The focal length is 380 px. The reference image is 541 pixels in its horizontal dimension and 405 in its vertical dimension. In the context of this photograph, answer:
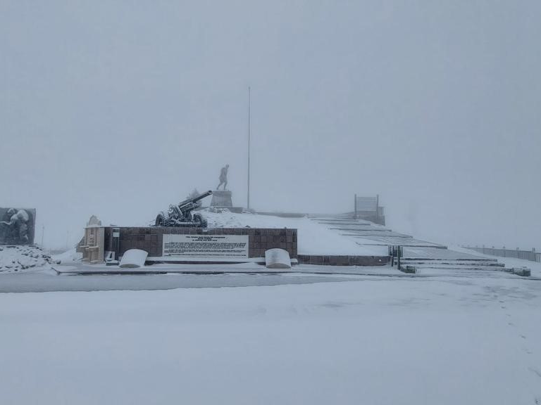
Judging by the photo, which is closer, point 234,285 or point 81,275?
point 234,285

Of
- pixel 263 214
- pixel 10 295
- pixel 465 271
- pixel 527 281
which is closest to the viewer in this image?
pixel 10 295

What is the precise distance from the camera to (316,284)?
9.55 m

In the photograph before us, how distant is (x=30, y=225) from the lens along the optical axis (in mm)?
13874

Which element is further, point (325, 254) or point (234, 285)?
point (325, 254)

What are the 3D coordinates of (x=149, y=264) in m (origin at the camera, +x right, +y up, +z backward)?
(-4.84, -2.47, -14.76)

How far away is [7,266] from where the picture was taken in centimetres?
1220

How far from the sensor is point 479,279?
445 inches

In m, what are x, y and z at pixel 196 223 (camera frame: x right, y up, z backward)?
(-3.32, -0.94, -16.74)

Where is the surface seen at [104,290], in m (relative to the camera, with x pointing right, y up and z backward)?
(-3.81, -2.02, -8.39)

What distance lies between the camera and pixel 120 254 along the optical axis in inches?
605

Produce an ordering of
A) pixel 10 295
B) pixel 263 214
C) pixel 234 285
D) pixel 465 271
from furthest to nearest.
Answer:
pixel 263 214 → pixel 465 271 → pixel 234 285 → pixel 10 295

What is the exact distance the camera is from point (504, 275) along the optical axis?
13.0 metres

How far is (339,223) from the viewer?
26.6 meters

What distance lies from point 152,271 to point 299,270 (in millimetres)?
5136

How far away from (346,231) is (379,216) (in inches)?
364

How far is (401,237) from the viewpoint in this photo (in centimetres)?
2329

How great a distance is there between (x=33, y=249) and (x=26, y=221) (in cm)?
114

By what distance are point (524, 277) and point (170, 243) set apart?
1274 cm

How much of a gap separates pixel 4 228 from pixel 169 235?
5.96m

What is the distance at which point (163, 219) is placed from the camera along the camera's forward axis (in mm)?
17154

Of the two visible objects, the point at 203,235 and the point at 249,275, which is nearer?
the point at 249,275

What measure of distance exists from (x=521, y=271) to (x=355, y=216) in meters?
17.8
